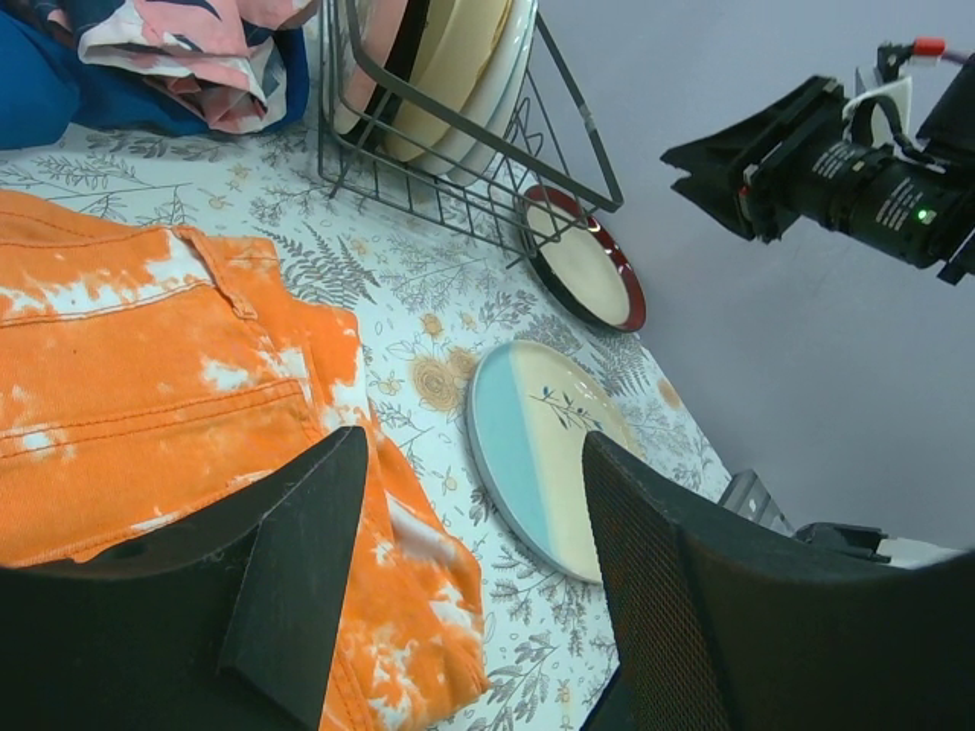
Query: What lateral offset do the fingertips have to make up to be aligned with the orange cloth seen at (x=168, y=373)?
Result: left by 5.3 in
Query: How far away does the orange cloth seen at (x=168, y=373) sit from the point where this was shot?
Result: about 10.3 in
